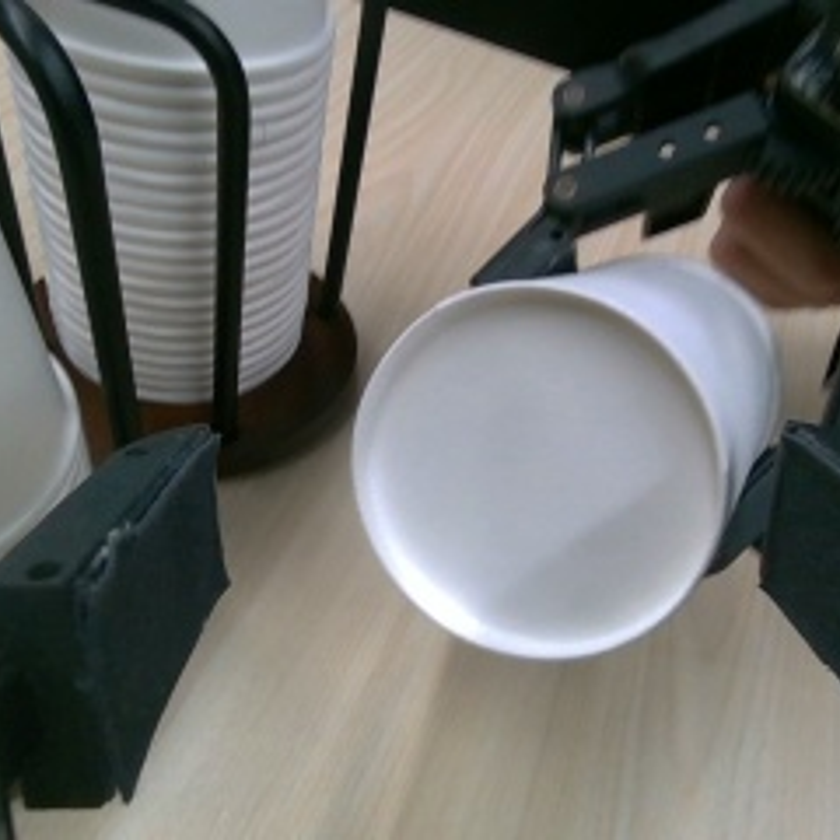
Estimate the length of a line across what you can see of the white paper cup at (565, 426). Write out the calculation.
True size ≈ 5.2 cm
Edges: (538, 281), (608, 649)
Size in the image = √((608 − 538)² + (649 − 281)²) = 375 px
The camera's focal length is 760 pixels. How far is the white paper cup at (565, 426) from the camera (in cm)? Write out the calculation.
Distance from the camera = focal length × true size / size in the image = 760 × 5.2 / 375 = 10.5 cm
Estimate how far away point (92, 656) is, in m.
0.06
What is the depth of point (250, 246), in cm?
19.2
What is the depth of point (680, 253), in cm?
35.4
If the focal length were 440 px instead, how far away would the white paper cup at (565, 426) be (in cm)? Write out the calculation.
Distance from the camera = focal length × true size / size in the image = 440 × 5.2 / 375 = 6.1 cm
